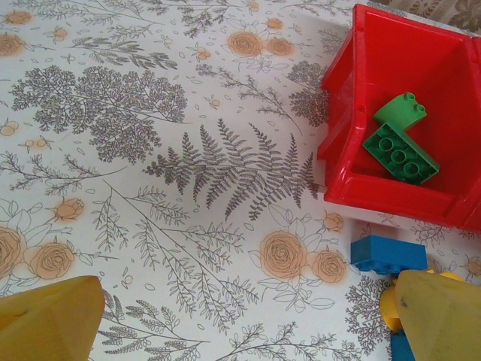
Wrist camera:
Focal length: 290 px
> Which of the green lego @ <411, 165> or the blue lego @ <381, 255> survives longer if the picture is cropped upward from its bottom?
the green lego
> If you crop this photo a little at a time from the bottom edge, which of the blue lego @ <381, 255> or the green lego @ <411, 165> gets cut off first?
the blue lego
